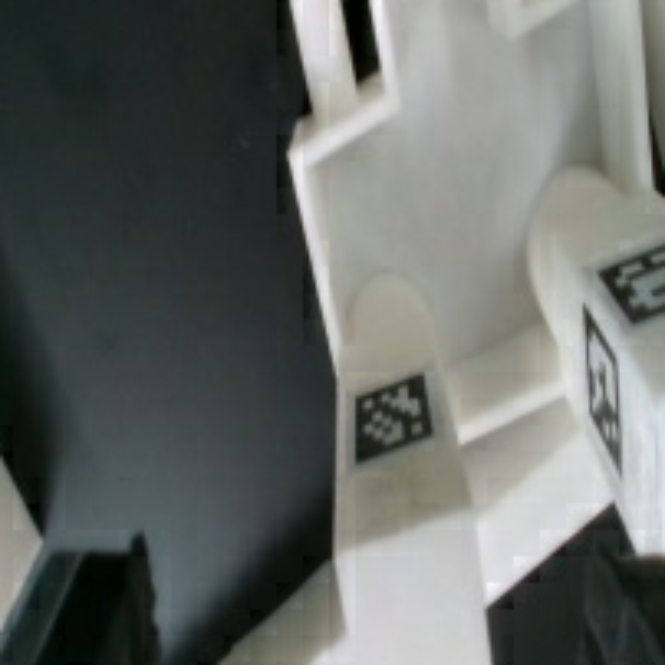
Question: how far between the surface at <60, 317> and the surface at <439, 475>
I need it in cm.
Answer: 15.5 centimetres

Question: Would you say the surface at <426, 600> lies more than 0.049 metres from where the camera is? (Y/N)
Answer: Y

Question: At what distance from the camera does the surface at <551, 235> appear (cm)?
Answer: 16.5 centimetres

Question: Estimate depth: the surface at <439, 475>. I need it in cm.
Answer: 11.9 centimetres

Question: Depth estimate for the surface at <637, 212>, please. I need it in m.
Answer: 0.148 metres

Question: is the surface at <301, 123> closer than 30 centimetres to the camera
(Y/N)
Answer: Y

